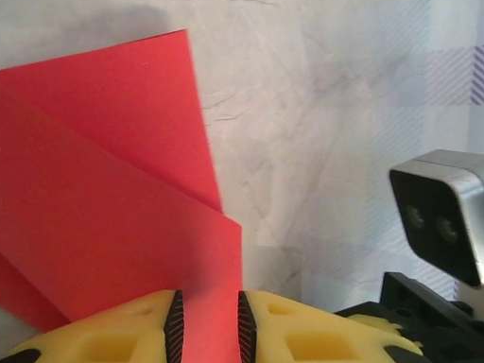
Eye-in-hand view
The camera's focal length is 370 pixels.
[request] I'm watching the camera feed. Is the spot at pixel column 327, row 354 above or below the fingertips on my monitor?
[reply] Below.
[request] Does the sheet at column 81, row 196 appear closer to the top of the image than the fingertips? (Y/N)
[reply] Y.
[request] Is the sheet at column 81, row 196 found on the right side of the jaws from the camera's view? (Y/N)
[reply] N.
